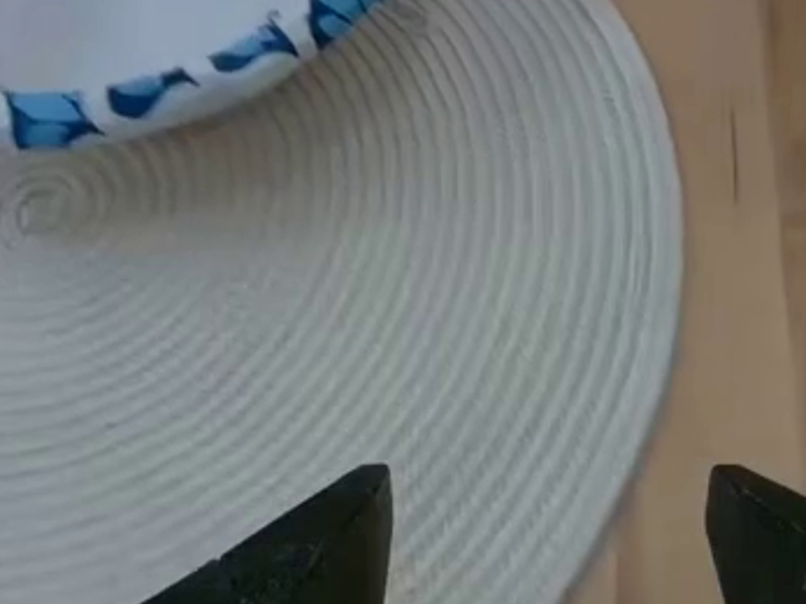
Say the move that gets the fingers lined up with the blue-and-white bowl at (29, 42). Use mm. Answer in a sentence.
The planar move that aligns the end effector with the blue-and-white bowl is 163 mm to the left and 72 mm up.
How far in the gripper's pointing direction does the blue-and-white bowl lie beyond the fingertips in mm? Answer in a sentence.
Looking down the gripper's axis, the fingertips are behind the blue-and-white bowl by 175 mm.
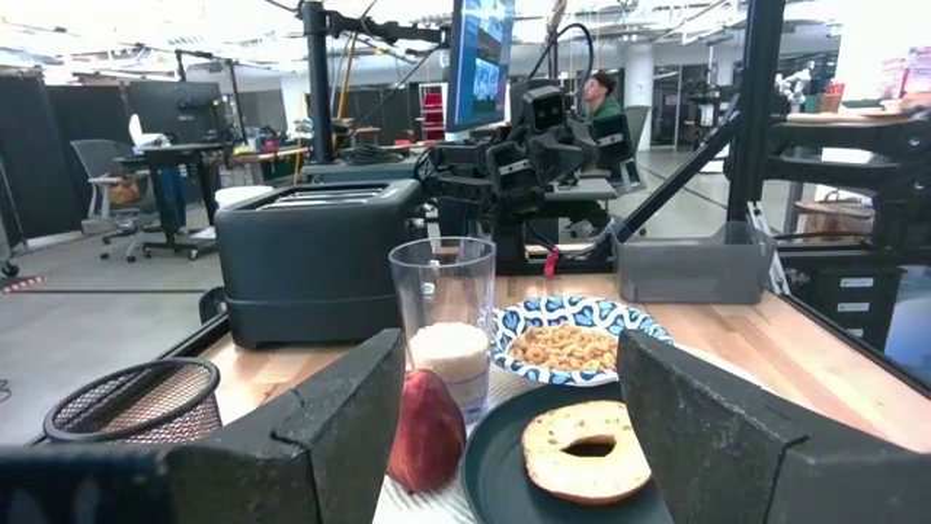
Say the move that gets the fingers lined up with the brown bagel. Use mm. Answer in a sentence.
The planar move that aligns the end effector with the brown bagel is 67 mm to the right and 173 mm down.
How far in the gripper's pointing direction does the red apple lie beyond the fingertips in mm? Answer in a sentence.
Looking down the gripper's axis, the fingertips are behind the red apple by 161 mm.
